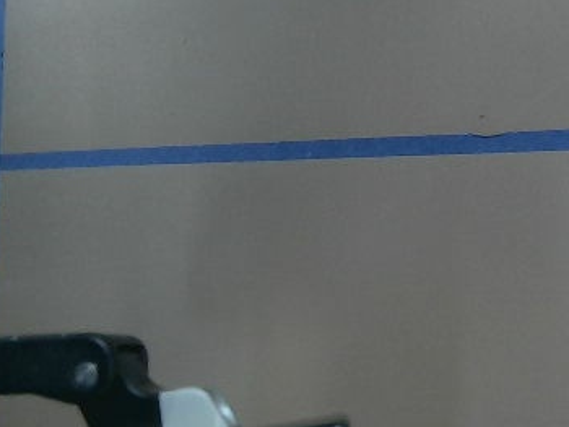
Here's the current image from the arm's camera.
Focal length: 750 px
1. Camera-to-pixel x=451, y=239 range?
Pixel x=451, y=239 sits 35.8 cm from the camera.
2. How far is it from pixel x=72, y=267 over to pixel x=403, y=33?
The distance separating pixel x=72, y=267 and pixel x=403, y=33 is roughly 23.2 cm.
3. What's the z-distance of pixel x=191, y=408 from the camera?
The z-distance from the camera to pixel x=191, y=408 is 17.6 cm.
4. Estimate the distance from the camera to pixel x=182, y=21.
Measured from the camera, pixel x=182, y=21 is 43.0 cm away.
5. I need to know which of pixel x=72, y=267 and pixel x=457, y=127 is farther from the camera.
Measured from the camera, the farther of pixel x=72, y=267 and pixel x=457, y=127 is pixel x=72, y=267.
6. From this vantage point, how far off is pixel x=351, y=80?
From where the picture was taken, pixel x=351, y=80 is about 38.5 cm away.
